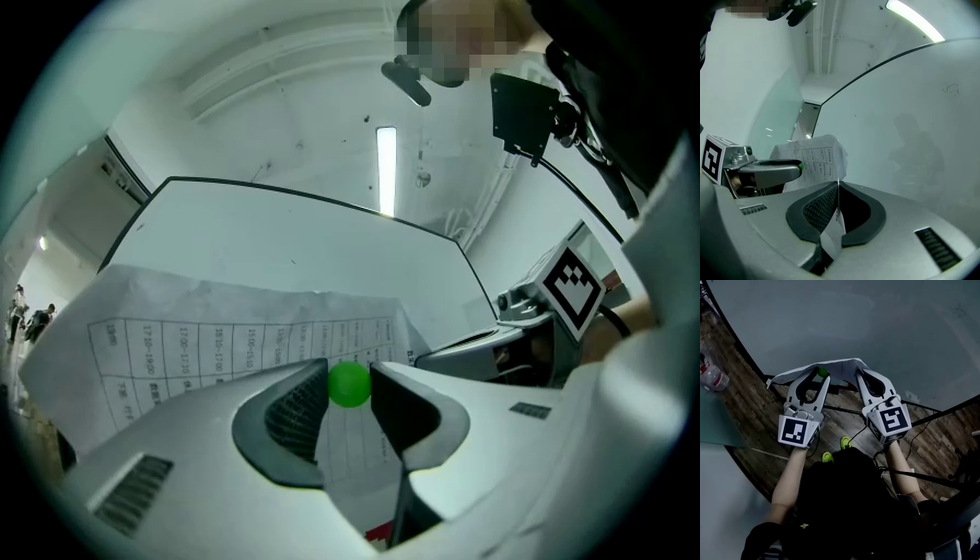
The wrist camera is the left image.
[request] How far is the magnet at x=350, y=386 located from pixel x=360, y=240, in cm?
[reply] Estimated: 37.3 cm.
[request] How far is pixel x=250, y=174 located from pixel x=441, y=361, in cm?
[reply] Estimated: 271.8 cm.
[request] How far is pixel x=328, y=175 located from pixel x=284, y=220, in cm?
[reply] Estimated: 221.8 cm.
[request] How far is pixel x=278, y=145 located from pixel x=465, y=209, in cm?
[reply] Estimated: 291.9 cm.
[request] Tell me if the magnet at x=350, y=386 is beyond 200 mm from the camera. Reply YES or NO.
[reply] NO
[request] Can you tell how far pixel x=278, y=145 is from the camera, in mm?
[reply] I'd say 1606 mm.
